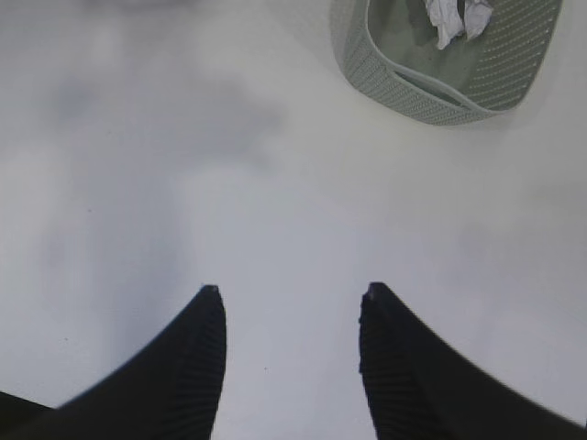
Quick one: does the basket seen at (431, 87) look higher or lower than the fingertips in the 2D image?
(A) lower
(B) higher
(B)
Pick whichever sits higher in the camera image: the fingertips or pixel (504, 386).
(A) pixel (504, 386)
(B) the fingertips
(B)
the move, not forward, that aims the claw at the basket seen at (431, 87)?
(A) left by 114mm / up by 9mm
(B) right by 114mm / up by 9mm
(B)
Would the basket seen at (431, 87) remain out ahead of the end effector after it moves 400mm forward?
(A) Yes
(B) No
(B)
